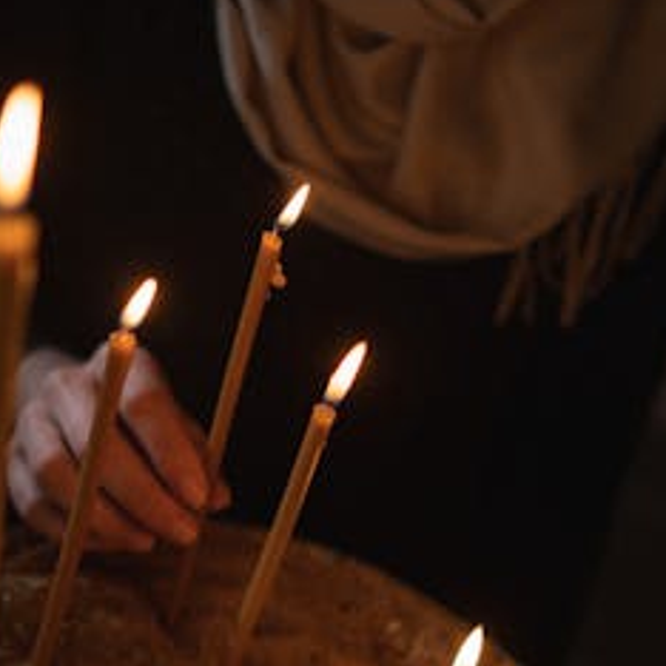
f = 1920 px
- What's the range from the camera to the candle flame @ <15, 149>?
- 16.6 inches
- depth from camera for the spot at <268, 15>
- 30.4 inches
- Range to the spot at <351, 630>?
- 26.2 inches
- Compute the depth of the spot at <175, 7> in camera coordinates.
- 32.0 inches
- Based on this photo, what's the distance between the candle flame @ <15, 149> and the spot at <268, 15>?
- 14.7 inches
- How far away does the spot at <513, 149> sit from the point where this was shot?
- 31.3 inches
